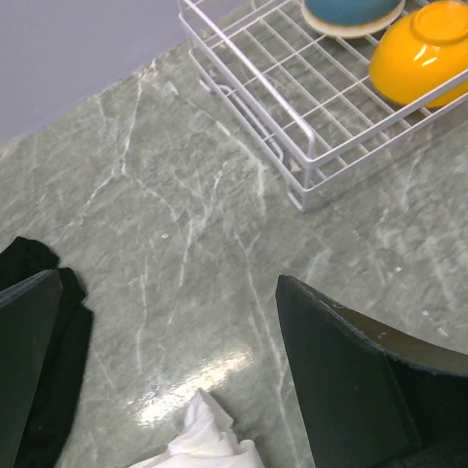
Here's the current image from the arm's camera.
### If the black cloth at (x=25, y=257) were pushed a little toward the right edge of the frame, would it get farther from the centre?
No.

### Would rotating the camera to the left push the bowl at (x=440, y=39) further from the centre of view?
Yes.

